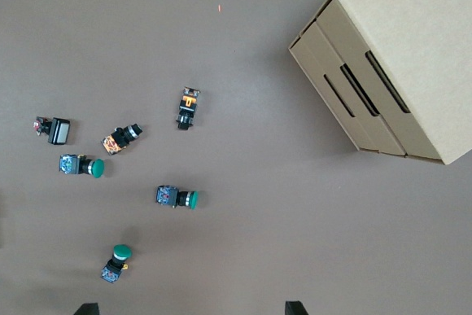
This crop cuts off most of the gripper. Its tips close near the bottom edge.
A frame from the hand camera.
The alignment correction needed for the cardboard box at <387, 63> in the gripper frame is 8.3 inches right and 7.2 inches up.
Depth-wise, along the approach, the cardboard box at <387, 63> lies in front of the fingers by 8.3 inches.
